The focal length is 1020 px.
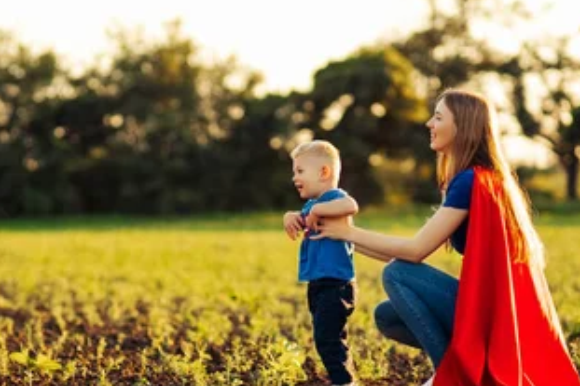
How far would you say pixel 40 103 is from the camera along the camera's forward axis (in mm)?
46150

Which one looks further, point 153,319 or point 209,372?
point 153,319

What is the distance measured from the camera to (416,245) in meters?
5.51

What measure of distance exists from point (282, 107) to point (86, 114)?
368 inches

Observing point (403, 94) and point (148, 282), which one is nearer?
point (148, 282)

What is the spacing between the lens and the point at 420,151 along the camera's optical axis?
4484 centimetres

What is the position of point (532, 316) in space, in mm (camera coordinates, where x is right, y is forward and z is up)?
(1300, 5575, -665)

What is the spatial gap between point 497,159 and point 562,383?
1.27m

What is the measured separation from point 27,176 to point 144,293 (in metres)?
33.7

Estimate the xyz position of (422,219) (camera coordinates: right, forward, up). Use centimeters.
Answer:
(436, 3415, -88)

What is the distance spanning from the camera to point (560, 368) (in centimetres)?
563

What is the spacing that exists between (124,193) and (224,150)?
15.7 ft

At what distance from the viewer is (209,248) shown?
2045 cm

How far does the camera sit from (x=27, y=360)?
614 centimetres

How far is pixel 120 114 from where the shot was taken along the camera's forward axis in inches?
1859

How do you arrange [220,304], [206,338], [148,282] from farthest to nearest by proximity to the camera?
[148,282], [220,304], [206,338]

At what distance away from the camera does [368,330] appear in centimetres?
870

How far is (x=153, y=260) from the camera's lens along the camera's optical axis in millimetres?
17398

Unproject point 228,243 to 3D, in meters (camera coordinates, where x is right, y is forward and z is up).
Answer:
(-1.36, 22.53, -1.11)

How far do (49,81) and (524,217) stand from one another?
4350cm

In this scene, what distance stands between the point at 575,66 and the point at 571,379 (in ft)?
142

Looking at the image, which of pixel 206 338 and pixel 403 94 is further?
pixel 403 94

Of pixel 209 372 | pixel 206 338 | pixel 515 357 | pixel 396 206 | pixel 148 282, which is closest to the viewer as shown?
pixel 515 357
